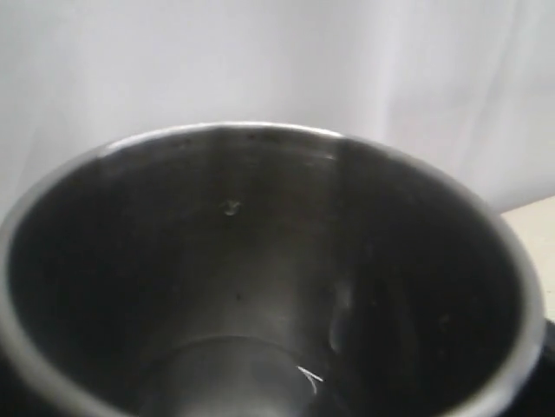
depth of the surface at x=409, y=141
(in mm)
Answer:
About 288 mm.
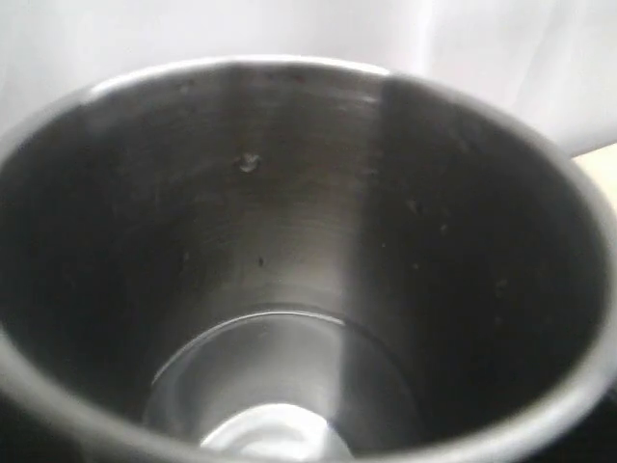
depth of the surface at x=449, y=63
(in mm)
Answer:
About 265 mm.
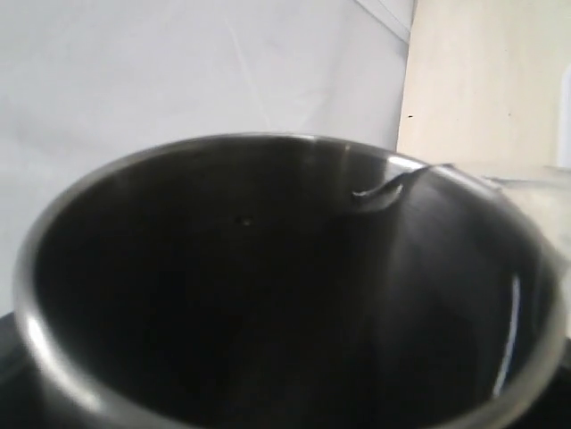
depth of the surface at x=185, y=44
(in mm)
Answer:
About 504 mm.
